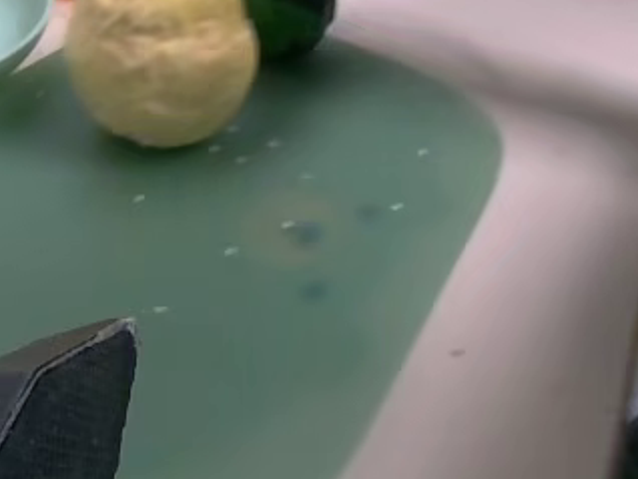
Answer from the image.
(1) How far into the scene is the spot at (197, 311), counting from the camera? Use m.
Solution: 0.260 m.
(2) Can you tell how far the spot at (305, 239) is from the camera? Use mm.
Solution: 297 mm.
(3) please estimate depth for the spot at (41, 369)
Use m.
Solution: 0.075 m.
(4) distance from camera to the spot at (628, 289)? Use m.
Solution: 0.314 m.
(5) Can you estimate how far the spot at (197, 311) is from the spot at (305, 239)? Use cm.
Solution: 5.6 cm.
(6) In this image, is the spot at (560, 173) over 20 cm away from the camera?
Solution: Yes.
